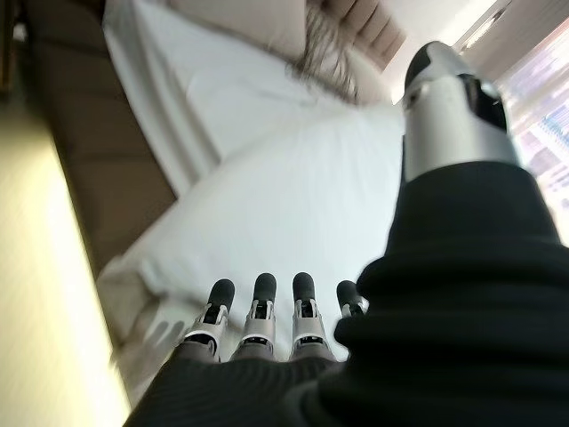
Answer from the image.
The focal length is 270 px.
Question: Looking at this photo, is point (x=527, y=83) or point (x=335, y=180) farther from where the picture was taken?
Answer: point (x=527, y=83)

Question: Farther one, point (x=566, y=30) or point (x=132, y=64)?
Answer: point (x=566, y=30)

Question: Does point (x=30, y=157) sit beyond the 300 millimeters mark from the camera? Answer yes or no.
Answer: Yes

Question: Say the depth of point (x=282, y=173). [millimeters] Roughly is fine.
Answer: 469

Question: Less than 200 millimeters between the lens and point (x=11, y=411)? Answer yes or no.
Answer: No

